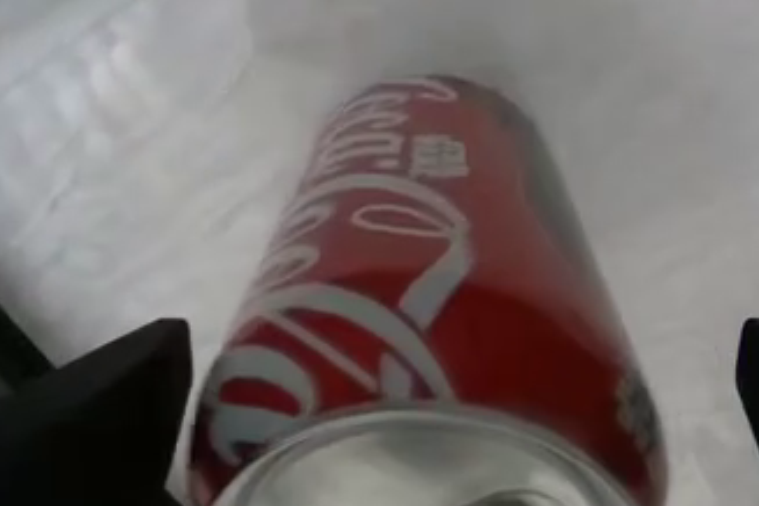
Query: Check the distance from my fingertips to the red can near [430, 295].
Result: It measures 0.9 in.
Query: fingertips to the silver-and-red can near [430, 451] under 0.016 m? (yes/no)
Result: No.
